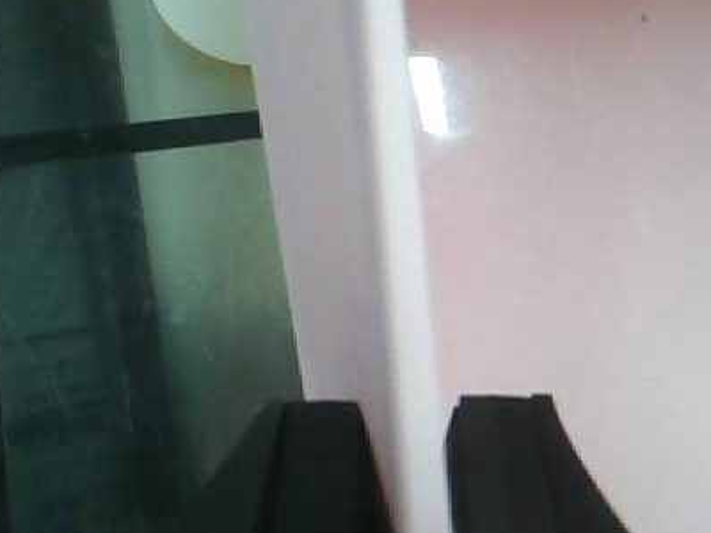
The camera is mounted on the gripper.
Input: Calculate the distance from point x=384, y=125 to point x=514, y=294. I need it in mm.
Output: 113
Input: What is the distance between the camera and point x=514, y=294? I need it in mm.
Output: 199
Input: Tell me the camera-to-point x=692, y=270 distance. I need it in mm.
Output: 208
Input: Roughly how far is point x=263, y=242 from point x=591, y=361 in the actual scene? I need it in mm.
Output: 202
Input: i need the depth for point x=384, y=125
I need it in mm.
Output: 93
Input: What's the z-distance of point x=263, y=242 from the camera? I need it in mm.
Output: 377
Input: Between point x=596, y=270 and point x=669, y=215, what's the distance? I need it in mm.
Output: 24
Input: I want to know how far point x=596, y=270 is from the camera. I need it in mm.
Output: 203
